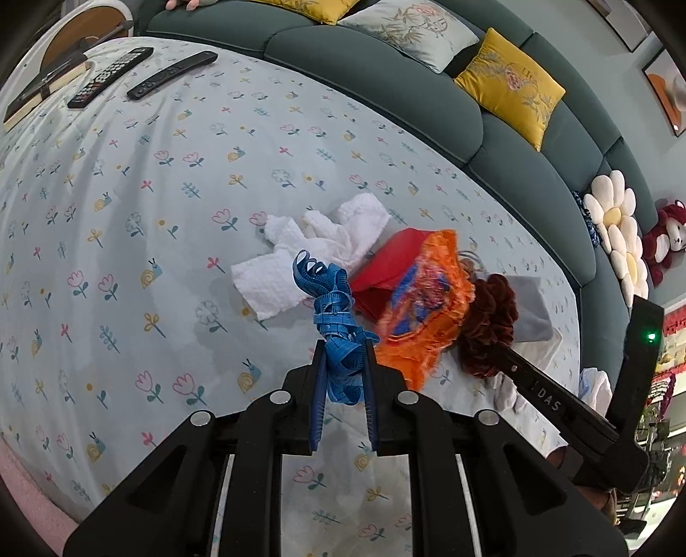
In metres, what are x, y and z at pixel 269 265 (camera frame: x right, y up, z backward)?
(-0.049, 0.009, -0.169)

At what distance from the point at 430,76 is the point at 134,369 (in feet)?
3.10

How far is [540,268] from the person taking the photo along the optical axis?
342mm

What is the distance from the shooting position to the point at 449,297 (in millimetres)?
182

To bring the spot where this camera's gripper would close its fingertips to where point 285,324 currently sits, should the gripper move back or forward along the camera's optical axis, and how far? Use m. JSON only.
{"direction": "forward", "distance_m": 0.045}

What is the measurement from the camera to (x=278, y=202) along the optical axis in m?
0.21

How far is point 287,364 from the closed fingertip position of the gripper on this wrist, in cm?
5.6

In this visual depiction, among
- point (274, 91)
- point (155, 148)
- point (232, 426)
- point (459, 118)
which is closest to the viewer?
point (232, 426)

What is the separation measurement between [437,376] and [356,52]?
813mm

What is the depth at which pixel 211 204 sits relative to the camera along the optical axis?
18.6 cm

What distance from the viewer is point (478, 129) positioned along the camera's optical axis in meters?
0.62

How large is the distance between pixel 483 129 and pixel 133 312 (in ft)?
3.01

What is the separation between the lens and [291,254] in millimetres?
177

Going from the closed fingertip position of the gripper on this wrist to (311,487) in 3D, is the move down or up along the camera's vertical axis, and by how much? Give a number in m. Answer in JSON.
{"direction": "down", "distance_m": 0.105}

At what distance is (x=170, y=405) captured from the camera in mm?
125

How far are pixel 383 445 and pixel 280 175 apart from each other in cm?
22.3

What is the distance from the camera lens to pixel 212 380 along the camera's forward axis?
0.14 meters

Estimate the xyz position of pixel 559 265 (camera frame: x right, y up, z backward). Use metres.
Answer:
(0.764, 0.047, -0.704)

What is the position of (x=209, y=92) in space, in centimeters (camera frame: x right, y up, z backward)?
(-16.6, 22.8, -23.3)

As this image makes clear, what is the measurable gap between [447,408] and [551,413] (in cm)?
10.5

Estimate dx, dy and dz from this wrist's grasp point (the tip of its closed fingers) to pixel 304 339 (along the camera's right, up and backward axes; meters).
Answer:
(-0.027, -0.007, -0.046)

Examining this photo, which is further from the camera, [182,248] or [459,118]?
[459,118]

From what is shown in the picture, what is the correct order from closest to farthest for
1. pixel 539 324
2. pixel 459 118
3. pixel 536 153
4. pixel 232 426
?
pixel 232 426 < pixel 539 324 < pixel 459 118 < pixel 536 153

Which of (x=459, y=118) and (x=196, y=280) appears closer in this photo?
(x=196, y=280)

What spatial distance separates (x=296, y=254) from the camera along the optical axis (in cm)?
17.6

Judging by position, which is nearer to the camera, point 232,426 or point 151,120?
point 232,426

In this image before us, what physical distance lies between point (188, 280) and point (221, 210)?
2.49 inches
